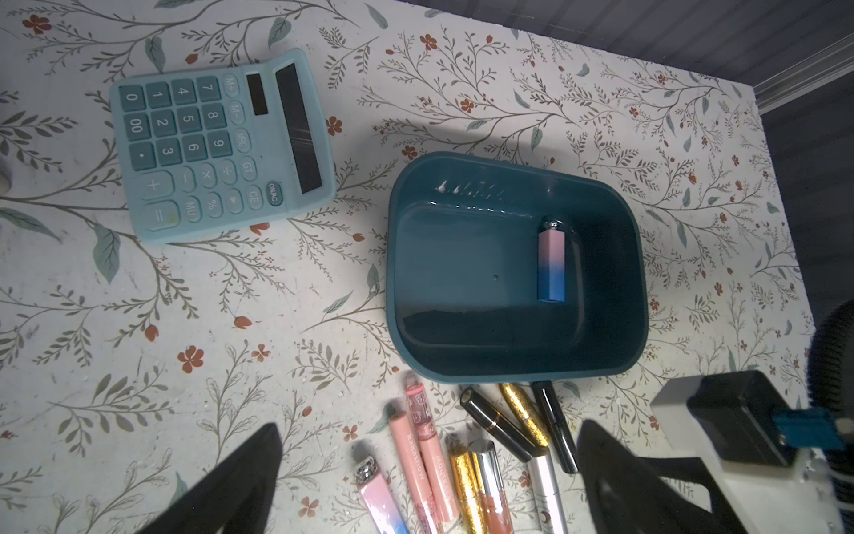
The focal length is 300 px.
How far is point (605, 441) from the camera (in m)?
0.082
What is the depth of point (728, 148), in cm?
46.7
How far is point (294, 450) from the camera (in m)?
0.230
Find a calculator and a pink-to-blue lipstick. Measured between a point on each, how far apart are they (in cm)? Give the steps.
Calculator: at (223, 149), depth ≈ 22.4 cm
Pink-to-blue lipstick: at (553, 243), depth ≈ 30.4 cm
Difference across the image ≈ 28.7 cm
Depth difference = 30.4 - 22.4 = 8.0 cm
Total distance = √(difference across the image² + depth difference²) = √(28.7² + 8.0²) = 29.8 cm
